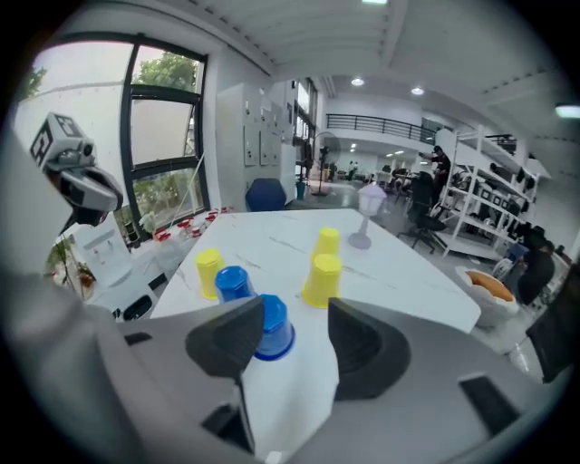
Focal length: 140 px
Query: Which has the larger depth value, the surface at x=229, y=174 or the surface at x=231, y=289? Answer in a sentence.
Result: My answer is the surface at x=229, y=174.
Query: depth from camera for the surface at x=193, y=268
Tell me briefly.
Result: Somewhere near 0.29 m.
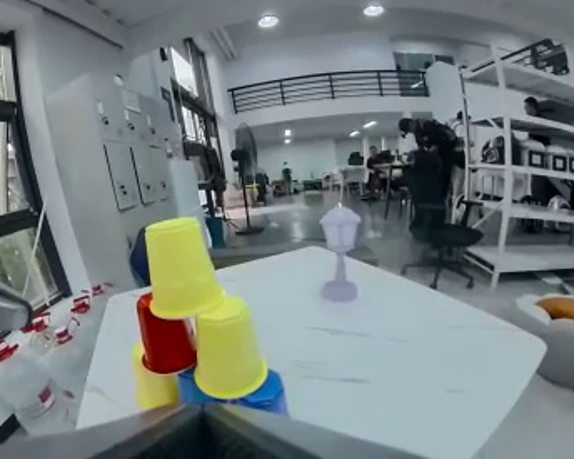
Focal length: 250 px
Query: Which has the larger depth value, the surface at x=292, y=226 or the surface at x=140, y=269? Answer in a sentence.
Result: My answer is the surface at x=292, y=226.
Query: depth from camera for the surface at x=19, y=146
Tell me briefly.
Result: Somewhere near 1.15 m.
